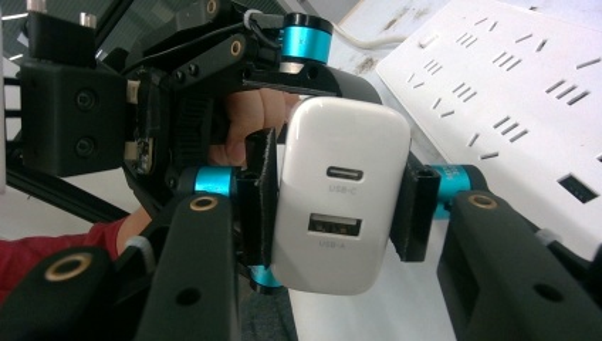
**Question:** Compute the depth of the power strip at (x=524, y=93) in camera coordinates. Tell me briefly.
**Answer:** 14.6 centimeters.

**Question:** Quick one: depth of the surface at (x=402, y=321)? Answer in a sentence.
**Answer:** I'd say 15.6 centimeters.

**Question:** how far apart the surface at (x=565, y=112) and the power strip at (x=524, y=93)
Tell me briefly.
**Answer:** About 2.3 centimeters.

